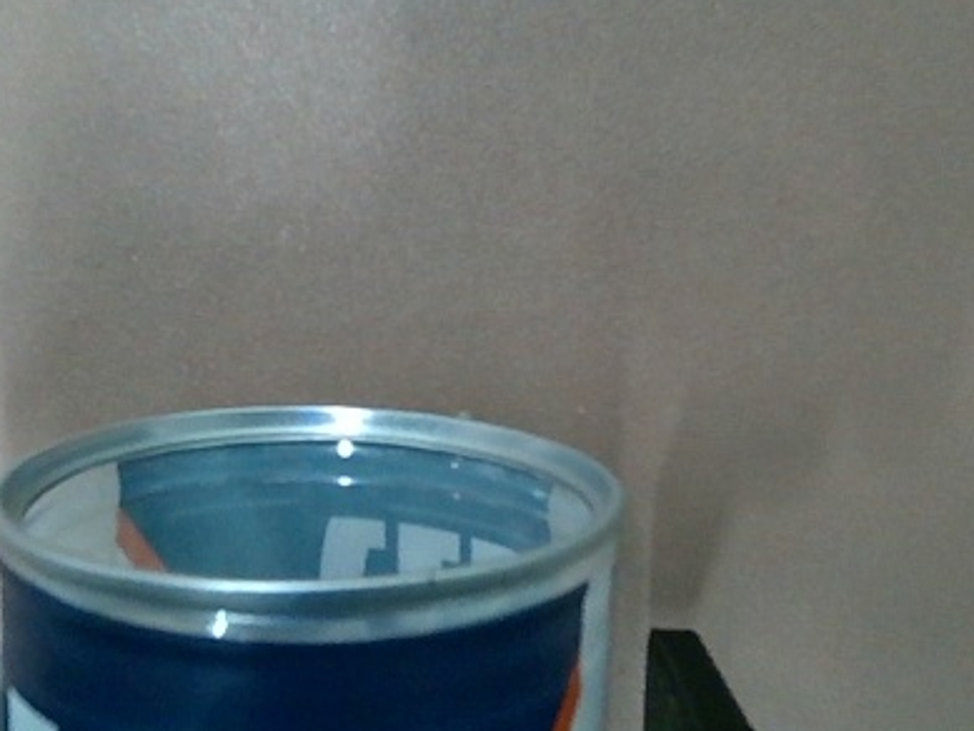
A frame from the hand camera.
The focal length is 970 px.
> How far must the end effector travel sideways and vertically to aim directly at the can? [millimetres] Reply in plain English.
1 millimetre left and 37 millimetres up in the gripper's own frame.
